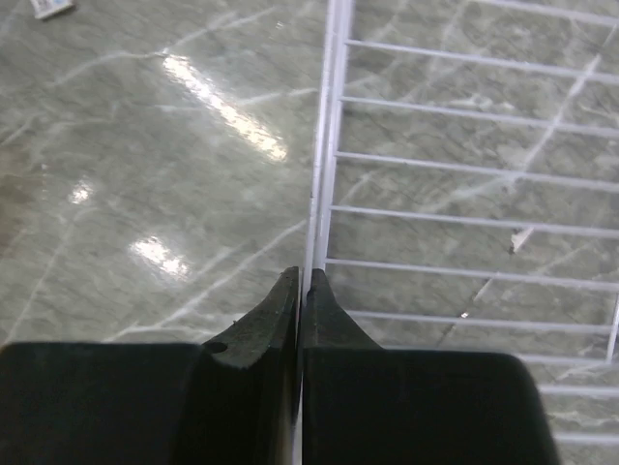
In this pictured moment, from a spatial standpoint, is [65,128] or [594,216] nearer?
[65,128]

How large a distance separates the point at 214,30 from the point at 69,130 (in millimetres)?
99

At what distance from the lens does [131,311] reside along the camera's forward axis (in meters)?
0.227

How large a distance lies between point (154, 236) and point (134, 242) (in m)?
0.012

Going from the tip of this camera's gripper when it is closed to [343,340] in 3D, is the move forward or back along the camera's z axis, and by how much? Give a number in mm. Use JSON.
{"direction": "back", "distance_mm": 68}

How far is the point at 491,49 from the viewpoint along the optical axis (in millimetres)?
232

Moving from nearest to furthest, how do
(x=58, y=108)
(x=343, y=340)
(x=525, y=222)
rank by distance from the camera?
(x=343, y=340), (x=58, y=108), (x=525, y=222)

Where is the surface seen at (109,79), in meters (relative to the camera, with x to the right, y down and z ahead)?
(-0.116, -0.084, 0.210)

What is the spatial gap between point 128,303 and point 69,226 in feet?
0.183

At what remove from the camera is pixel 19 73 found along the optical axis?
0.205 meters

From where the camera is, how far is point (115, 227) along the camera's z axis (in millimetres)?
220

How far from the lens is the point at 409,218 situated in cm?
23.9

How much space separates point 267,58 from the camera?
8.59 inches

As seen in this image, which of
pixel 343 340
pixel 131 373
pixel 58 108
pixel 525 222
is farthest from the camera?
pixel 525 222

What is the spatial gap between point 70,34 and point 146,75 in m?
0.044

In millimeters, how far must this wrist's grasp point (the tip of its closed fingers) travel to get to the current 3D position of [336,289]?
94

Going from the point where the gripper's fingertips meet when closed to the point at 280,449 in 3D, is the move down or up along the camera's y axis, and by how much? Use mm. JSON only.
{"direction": "down", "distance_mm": 27}

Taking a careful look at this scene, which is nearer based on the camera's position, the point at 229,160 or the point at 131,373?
the point at 131,373

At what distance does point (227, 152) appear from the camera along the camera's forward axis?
222 mm

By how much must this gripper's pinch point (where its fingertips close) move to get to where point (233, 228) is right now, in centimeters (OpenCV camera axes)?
(-4.4, -2.0, 7.9)

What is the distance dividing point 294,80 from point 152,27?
0.273ft

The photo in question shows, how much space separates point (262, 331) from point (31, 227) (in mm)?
201

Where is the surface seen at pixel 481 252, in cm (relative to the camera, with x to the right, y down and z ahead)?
(10.7, 1.4, 24.7)

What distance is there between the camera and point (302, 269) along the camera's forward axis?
0.772 ft

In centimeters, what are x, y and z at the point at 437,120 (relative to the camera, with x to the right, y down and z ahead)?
(7.4, -6.7, 23.3)

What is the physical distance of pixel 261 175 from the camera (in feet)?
0.741
